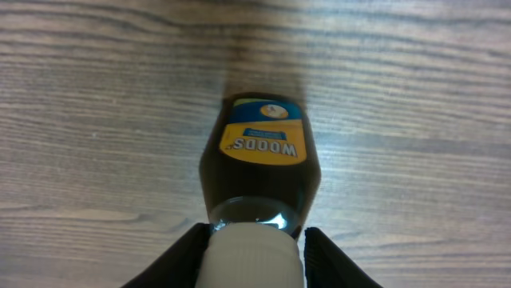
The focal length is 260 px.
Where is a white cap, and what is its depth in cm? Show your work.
Location: (251, 260)
Edge pixels: (204, 255), (298, 255)
Size in pixels = 298 − 204 = 94 px
Actual size ≈ 2.8 cm
Distance = focal length × actual size / size in pixels = 260 × 2.8 / 94 = 7.7 cm
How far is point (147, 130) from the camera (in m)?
0.17
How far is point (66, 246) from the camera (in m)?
0.25
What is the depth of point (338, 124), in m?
0.16
